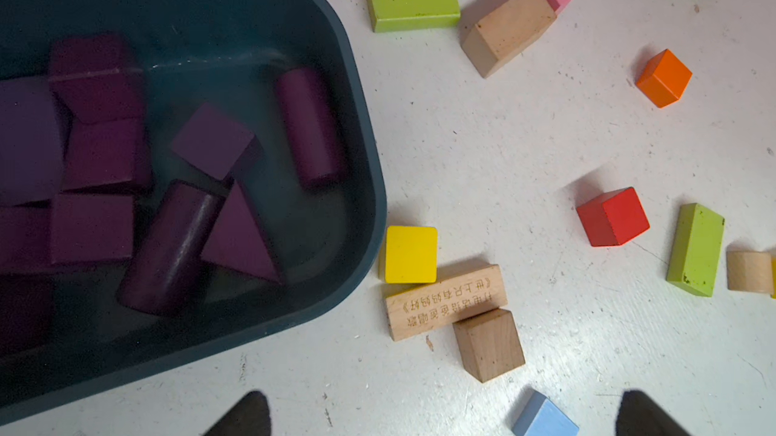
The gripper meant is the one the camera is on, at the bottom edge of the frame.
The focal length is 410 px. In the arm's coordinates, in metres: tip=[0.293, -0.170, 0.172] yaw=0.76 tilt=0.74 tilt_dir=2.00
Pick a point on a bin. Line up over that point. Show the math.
Bin: at (357, 113)
Spot straight below the gripper: (369, 336)
Offset right in the picture ≈ -0.017 m
Offset up in the picture ≈ 0.104 m
Picture right, in the arm's axes = (cos(yaw), sin(yaw)) = (cos(0.76), sin(0.76)) = (0.725, 0.689)
Picture up, in the arm's axes = (-sin(yaw), cos(yaw)) = (-0.689, 0.725)
Move = offset right × picture right + offset up × picture up = -0.017 × (0.725, 0.689) + 0.104 × (-0.689, 0.725) = (-0.084, 0.064) m
New position = tip + move = (0.293, -0.170) + (-0.084, 0.064) = (0.209, -0.106) m
Distance to move = √((-0.084)² + 0.064²) = 0.106 m
Lined up to begin with (within 0.02 m)? 0.106 ≥ 0.02, so no
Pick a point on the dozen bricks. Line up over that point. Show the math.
Dozen bricks: at (99, 157)
Spot straight below the gripper: (369, 336)
Offset right in the picture ≈ -0.139 m
Offset up in the picture ≈ 0.086 m
Picture right, in the arm's axes = (cos(yaw), sin(yaw)) = (cos(0.76), sin(0.76)) = (0.725, 0.689)
Picture up, in the arm's axes = (-sin(yaw), cos(yaw)) = (-0.689, 0.725)
Move = offset right × picture right + offset up × picture up = -0.139 × (0.725, 0.689) + 0.086 × (-0.689, 0.725) = (-0.160, -0.033) m
New position = tip + move = (0.293, -0.170) + (-0.160, -0.033) = (0.133, -0.203) m
Distance to move = √((-0.160)² + (-0.033)²) = 0.163 m
Lined up to begin with (within 0.02 m)? 0.163 ≥ 0.02, so no
